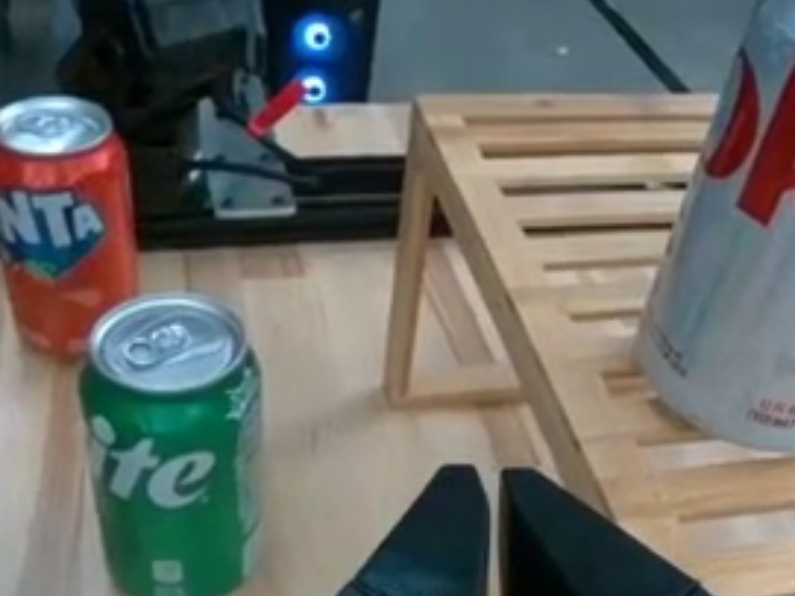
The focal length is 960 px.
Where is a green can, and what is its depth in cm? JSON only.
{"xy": [174, 374], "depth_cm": 32.5}
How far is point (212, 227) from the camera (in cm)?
58.4
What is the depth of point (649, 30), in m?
3.190
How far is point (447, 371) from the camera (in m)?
0.517
